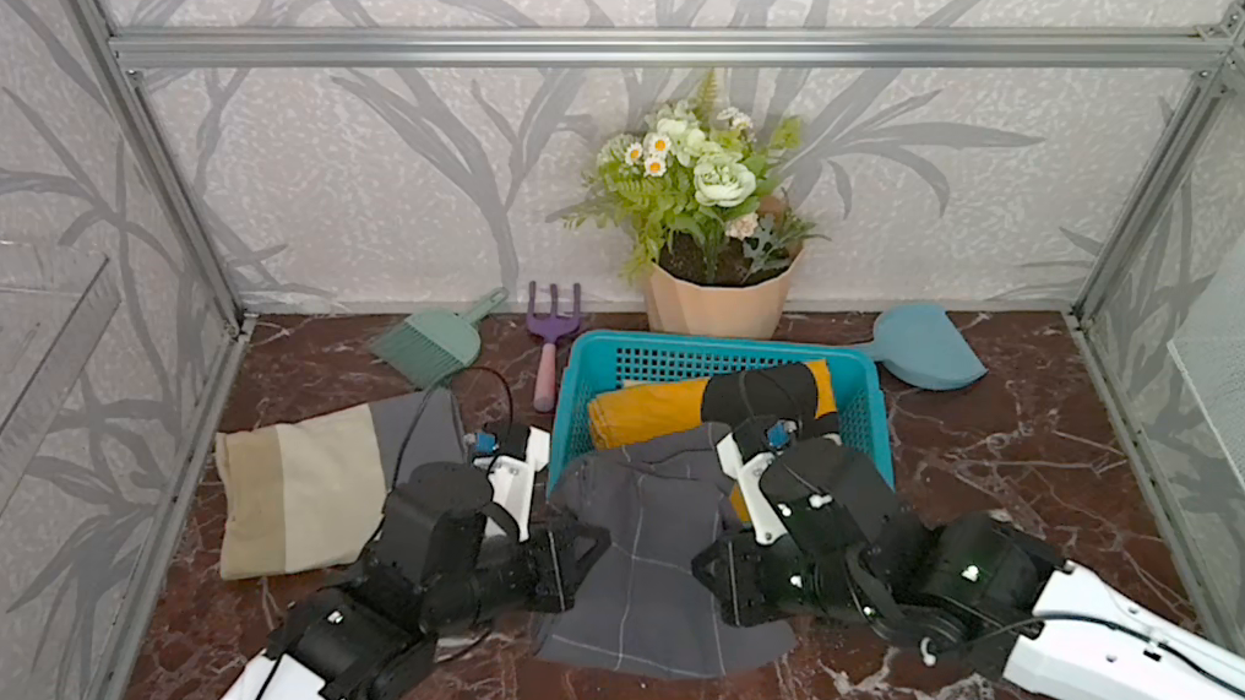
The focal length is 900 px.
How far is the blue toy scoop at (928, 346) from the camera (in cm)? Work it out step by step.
Real size ≈ 15.4 cm
Endpoints: (876, 316), (980, 376)
Size in the image = √((980 - 876)² + (376 - 316)²) = 120 px
Distance = focal length × real size / size in the image = 900 × 15.4 / 120 = 115.5 cm
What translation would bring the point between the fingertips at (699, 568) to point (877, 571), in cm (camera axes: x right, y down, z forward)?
9.0, -3.9, -20.2
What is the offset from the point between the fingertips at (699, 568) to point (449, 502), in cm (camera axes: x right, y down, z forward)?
-17.5, -7.5, -16.1
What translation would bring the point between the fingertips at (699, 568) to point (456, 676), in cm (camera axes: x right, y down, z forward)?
-23.0, 14.3, 16.7
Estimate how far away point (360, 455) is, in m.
1.06
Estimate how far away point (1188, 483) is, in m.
1.08
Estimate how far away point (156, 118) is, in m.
1.03
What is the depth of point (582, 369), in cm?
105.1
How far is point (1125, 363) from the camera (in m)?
1.22
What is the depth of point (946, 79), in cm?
102.8
